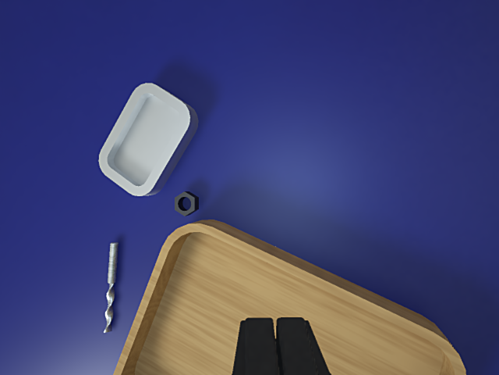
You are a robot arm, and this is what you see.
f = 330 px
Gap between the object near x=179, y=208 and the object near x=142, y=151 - 16 mm
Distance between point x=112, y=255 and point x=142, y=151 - 86 mm
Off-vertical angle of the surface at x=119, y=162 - 89 degrees
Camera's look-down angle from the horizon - 76 degrees
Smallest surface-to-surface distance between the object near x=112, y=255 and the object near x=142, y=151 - 45 mm
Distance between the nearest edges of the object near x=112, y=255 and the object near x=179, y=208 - 60 mm
